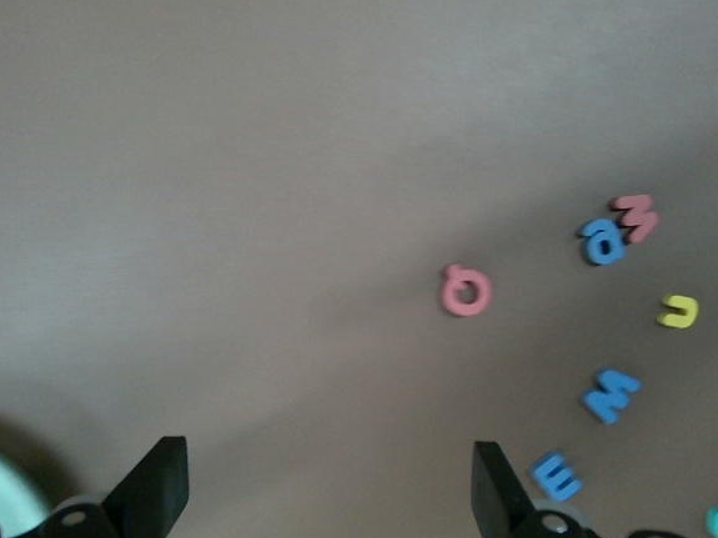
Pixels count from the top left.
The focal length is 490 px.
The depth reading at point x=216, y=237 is 12.7in.
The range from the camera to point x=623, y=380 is 14.1in.
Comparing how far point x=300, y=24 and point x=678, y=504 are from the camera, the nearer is point x=300, y=24.
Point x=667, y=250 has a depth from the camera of 14.0in.
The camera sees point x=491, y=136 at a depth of 13.1in.
